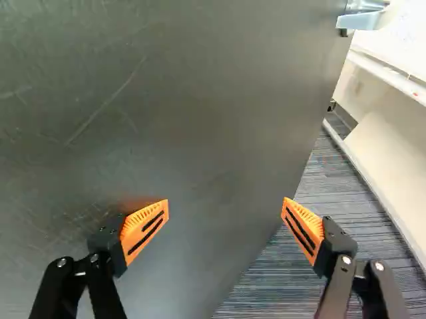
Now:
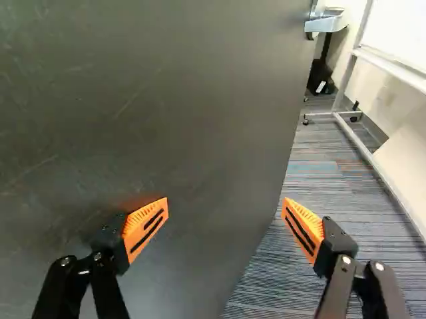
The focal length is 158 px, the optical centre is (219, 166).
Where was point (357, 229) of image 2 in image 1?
[329, 209]
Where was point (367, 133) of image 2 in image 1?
[339, 120]
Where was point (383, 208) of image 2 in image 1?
[352, 188]
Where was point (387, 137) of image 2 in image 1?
[357, 123]
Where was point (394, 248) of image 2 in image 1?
[362, 224]
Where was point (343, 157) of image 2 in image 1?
[318, 145]
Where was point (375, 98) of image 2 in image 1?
[346, 87]
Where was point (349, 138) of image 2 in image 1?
[323, 127]
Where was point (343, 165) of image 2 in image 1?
[317, 152]
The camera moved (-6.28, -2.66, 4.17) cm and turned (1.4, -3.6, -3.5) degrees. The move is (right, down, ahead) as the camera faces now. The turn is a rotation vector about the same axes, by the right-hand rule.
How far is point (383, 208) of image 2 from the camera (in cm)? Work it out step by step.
Same point in image 1: (352, 188)
Lens distortion: too large to triangulate
Depth by eye ~ 98.7 cm
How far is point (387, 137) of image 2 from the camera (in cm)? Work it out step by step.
Same point in image 1: (357, 123)
Lens distortion: too large to triangulate
Depth by eye ~ 130.2 cm
